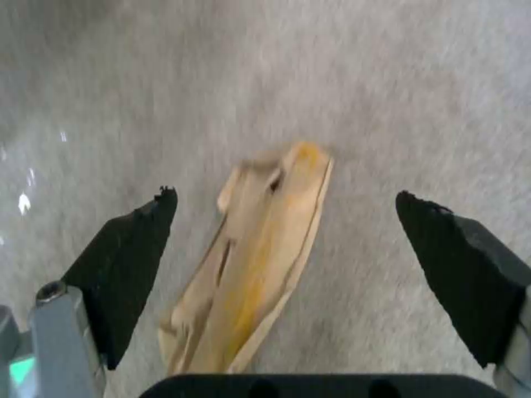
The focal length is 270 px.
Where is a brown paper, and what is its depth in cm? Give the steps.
Location: (213, 332)
Edge pixels: (211, 245), (296, 284)
Span in pixels = √((296 - 211)² + (284 - 245)²) = 94 px
Physical span ≈ 7.3 cm
Depth = focal length × physical span / span in pixels = 270 × 7.3 / 94 = 21.0 cm
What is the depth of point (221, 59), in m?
0.273
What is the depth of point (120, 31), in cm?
26.6
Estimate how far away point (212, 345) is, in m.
0.197
